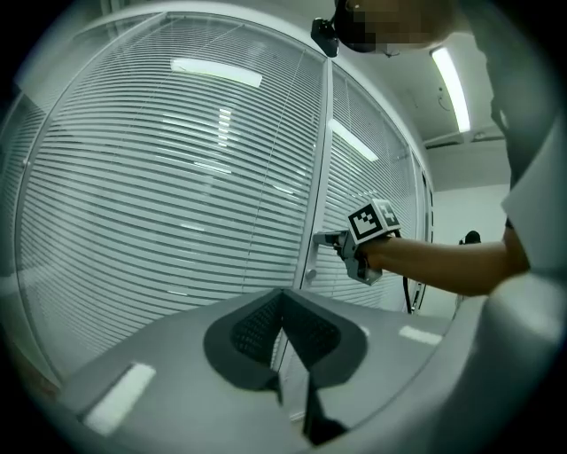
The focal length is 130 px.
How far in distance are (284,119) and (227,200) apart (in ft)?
1.109

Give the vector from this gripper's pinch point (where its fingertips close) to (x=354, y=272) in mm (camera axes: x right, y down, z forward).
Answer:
(143, 46, 147)

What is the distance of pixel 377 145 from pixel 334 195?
1.870 ft

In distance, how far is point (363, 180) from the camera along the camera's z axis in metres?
0.545

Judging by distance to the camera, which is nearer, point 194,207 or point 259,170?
point 194,207

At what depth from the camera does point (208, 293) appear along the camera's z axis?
0.282 m

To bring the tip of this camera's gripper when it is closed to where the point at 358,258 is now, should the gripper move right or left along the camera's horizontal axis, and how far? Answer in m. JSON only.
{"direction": "right", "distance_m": 0.145}

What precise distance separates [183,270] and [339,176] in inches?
22.73

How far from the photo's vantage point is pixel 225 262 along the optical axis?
0.307 metres

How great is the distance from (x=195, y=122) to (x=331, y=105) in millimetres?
542

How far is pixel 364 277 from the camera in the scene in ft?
0.789

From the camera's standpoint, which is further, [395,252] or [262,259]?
[262,259]

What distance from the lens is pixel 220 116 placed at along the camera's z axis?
293 millimetres

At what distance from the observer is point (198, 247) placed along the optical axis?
0.279 m

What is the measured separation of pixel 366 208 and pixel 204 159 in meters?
0.379

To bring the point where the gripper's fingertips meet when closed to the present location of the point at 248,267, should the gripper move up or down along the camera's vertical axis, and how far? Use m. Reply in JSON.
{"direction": "down", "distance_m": 0.054}

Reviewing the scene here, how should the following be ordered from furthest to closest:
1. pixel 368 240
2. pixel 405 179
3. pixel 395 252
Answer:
pixel 405 179 → pixel 368 240 → pixel 395 252

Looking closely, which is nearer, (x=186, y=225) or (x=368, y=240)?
(x=368, y=240)

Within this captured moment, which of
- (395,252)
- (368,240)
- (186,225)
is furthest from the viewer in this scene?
(186,225)

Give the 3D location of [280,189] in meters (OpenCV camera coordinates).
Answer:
(-0.010, -0.105, 0.375)

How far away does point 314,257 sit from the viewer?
39.4 centimetres

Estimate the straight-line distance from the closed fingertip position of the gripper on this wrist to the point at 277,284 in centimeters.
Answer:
28.2

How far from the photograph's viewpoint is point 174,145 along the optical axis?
9.71 inches

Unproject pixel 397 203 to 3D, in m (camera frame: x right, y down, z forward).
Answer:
(0.735, -0.145, 0.709)

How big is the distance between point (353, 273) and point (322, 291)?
22.1 centimetres

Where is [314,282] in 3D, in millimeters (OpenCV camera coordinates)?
(104, 189, 421)

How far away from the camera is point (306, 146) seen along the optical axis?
0.417m
